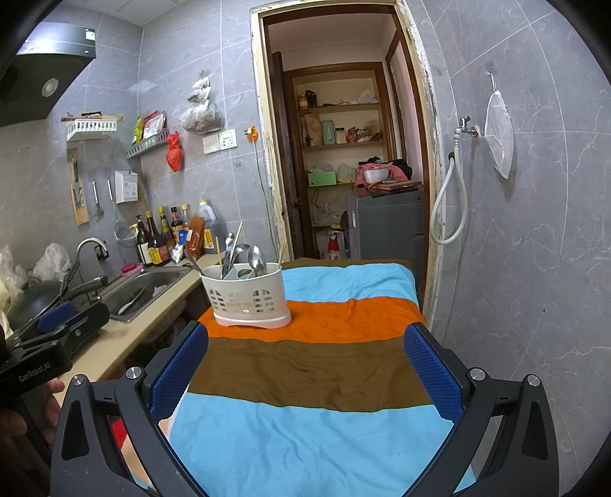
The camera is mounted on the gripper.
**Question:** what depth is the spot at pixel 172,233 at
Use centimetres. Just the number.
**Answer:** 105.9

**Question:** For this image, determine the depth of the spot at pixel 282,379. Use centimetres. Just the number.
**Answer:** 34.6

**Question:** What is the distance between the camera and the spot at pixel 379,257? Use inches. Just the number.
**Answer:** 54.9

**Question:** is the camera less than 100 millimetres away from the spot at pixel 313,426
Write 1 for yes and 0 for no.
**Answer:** 0

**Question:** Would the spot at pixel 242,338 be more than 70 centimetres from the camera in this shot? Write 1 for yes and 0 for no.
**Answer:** 0

